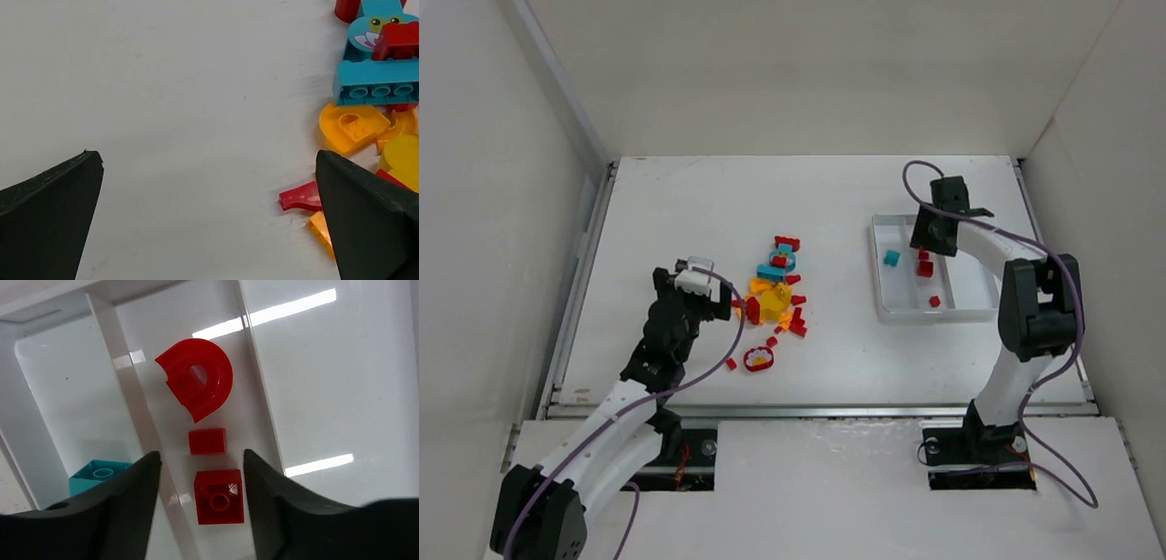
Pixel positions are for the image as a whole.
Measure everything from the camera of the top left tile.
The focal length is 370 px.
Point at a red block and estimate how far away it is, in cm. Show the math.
Pixel: (404, 39)
Endpoints: (402, 24), (403, 59)
Span in the image = sqrt((403 - 402)**2 + (59 - 24)**2) = 35 px
Actual span ~ 2.5 cm
Distance = focal length * actual span / span in the image = 370 * 2.5 / 35 = 26.4 cm
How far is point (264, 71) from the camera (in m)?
0.330
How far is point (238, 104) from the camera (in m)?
0.318
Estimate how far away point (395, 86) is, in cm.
26.4
